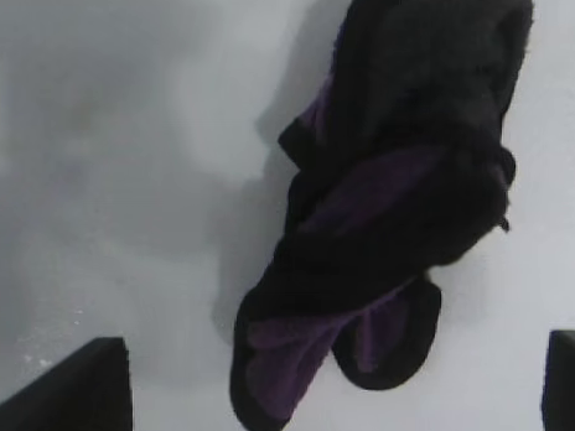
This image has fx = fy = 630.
Let me know how far beyond the rag at (389, 182) point (258, 191) sits along the viewing direction.
65 millimeters.
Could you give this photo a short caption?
Crumpled cloth on a pale surface
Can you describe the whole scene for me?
A crumpled purple cloth with dark edging lies bunched up on a pale, greyish surface. Dark shapes, probably the gripper's fingers, poke in at the lower left and lower right. The surface has a few faint marks and soft shadows, and the picture is slightly blurry.
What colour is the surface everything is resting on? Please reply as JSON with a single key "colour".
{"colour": "light grey"}
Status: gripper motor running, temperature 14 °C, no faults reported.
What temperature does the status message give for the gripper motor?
The gripper motor's temperature is given as 14 °C.
